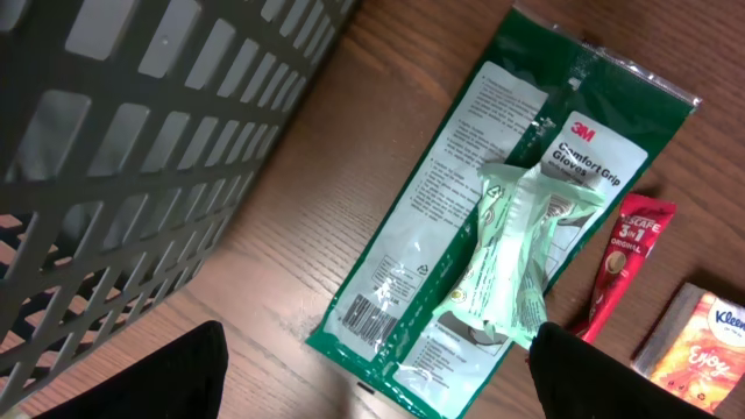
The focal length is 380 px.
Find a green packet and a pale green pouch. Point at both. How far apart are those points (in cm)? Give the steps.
Green packet: at (562, 108), depth ≈ 26.1 cm
Pale green pouch: at (495, 300), depth ≈ 24.5 cm
Offset across the image ≈ 13.9 cm
Depth offset = 26.1 - 24.5 = 1.6 cm
Total distance = √(offset across the image² + depth offset²) = √(13.9² + 1.6²) = 14.0 cm
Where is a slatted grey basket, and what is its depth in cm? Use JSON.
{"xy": [154, 85], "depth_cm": 11.5}
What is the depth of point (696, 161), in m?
0.27
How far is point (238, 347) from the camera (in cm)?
33.0
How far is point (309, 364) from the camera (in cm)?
32.2
